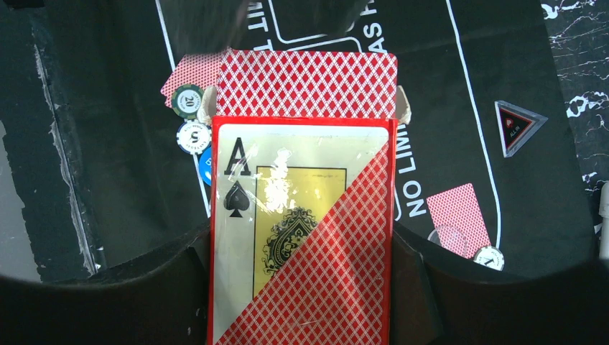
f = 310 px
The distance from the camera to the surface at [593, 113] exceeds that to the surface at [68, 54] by 5.9 centimeters.
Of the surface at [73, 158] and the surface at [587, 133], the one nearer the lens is the surface at [73, 158].
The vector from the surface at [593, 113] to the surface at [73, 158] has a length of 63.7 centimeters.
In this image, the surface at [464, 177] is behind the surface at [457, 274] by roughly 31.3 centimeters.
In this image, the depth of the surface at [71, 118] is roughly 34.1 centimeters.
